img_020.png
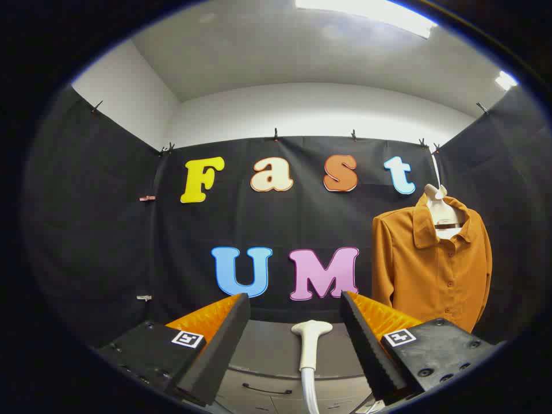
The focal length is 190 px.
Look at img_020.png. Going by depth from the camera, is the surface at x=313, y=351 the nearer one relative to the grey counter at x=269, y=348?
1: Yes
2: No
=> 1: Yes
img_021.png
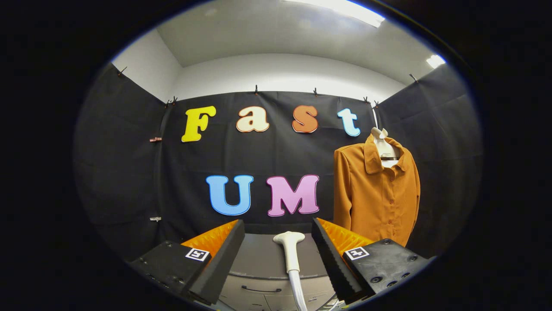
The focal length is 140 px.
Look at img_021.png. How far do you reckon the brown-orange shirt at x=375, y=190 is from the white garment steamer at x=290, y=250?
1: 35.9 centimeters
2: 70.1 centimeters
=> 1: 35.9 centimeters
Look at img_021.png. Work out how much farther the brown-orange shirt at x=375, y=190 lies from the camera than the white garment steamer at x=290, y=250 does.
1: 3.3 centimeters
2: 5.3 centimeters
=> 2: 5.3 centimeters
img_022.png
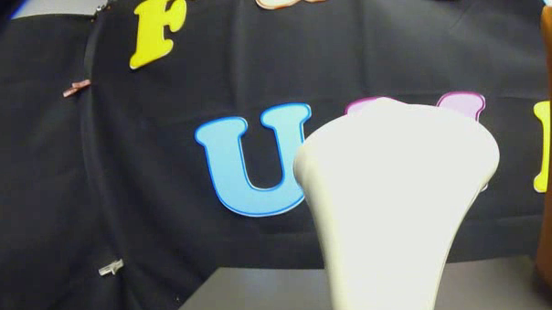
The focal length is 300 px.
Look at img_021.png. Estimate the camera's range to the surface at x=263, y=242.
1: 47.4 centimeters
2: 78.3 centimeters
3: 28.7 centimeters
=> 1: 47.4 centimeters
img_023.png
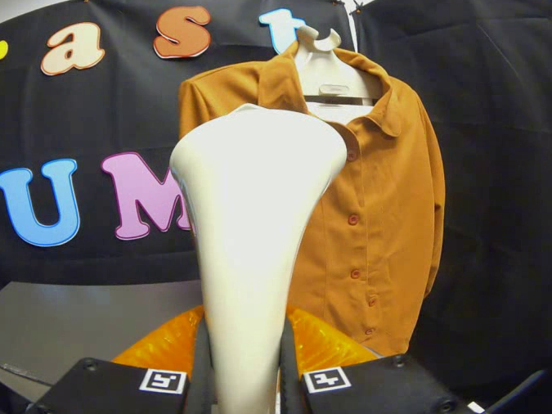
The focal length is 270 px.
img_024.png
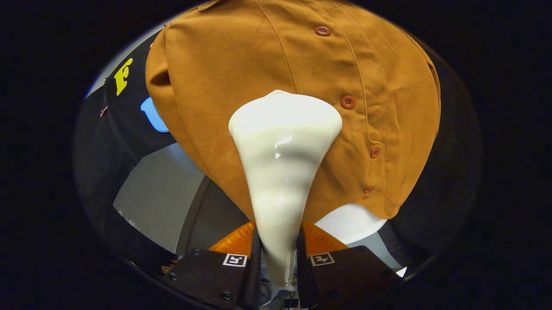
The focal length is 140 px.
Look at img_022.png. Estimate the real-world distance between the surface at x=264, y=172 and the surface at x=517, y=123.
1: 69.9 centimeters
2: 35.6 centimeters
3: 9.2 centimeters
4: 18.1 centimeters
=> 1: 69.9 centimeters
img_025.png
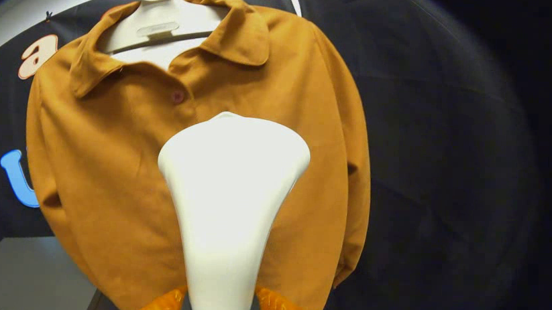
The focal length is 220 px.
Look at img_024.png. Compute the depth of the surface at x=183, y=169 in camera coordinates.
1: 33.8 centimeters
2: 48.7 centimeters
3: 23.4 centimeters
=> 3: 23.4 centimeters
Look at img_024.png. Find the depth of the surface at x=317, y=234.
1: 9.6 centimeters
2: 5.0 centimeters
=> 1: 9.6 centimeters
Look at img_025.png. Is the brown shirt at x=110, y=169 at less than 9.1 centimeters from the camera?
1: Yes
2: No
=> 2: No
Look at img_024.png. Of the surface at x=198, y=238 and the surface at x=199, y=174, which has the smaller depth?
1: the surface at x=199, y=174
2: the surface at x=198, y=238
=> 2: the surface at x=198, y=238
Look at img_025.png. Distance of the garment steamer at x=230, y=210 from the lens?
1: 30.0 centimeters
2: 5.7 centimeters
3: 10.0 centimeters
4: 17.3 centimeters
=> 3: 10.0 centimeters
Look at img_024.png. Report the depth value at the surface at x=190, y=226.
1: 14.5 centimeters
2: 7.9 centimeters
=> 1: 14.5 centimeters
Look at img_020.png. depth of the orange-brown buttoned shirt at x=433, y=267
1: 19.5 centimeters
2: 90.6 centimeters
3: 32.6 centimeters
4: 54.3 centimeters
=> 3: 32.6 centimeters
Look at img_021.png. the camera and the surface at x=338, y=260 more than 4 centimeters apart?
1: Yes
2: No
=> 1: Yes
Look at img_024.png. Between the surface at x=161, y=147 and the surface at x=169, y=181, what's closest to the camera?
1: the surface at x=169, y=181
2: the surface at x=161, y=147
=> 1: the surface at x=169, y=181
